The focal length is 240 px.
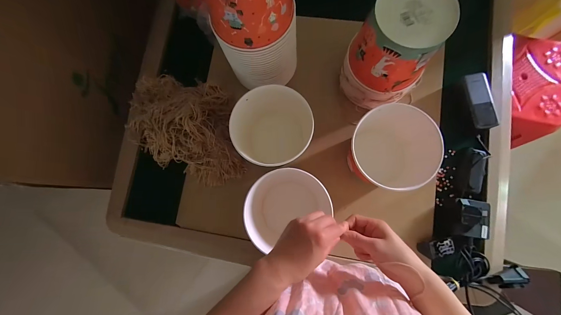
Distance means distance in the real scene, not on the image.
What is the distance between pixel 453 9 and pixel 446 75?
0.264 metres

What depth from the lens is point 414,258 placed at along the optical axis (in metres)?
0.335

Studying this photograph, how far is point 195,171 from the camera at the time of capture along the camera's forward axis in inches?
23.07

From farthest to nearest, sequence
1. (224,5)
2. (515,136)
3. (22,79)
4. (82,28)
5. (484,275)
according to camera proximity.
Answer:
1. (515,136)
2. (82,28)
3. (22,79)
4. (484,275)
5. (224,5)

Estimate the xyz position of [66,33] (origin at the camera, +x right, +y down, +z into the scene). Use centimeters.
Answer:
(-54.6, -31.6, 60.5)

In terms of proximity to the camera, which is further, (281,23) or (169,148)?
(169,148)

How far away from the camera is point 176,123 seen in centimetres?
52.7

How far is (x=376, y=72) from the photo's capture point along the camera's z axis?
45.4cm

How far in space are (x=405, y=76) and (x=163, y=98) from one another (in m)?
0.527

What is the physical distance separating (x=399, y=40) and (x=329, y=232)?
1.059 feet

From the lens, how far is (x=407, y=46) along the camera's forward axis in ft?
1.255

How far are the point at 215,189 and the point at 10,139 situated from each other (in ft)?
1.523

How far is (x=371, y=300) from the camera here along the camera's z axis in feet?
1.078

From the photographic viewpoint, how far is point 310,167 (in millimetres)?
646

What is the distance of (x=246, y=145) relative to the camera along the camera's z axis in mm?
575

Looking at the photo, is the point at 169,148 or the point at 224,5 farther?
the point at 169,148

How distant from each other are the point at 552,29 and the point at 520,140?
24.56 inches

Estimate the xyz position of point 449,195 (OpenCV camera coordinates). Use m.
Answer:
(0.398, 0.090, 0.558)

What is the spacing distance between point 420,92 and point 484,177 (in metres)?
0.243

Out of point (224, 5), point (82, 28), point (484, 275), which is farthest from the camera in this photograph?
point (82, 28)

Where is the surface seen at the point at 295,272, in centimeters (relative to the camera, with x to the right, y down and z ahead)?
(2.0, 15.3, 31.6)

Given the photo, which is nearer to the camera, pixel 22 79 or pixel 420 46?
pixel 420 46

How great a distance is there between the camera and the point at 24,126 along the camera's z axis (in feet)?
1.836
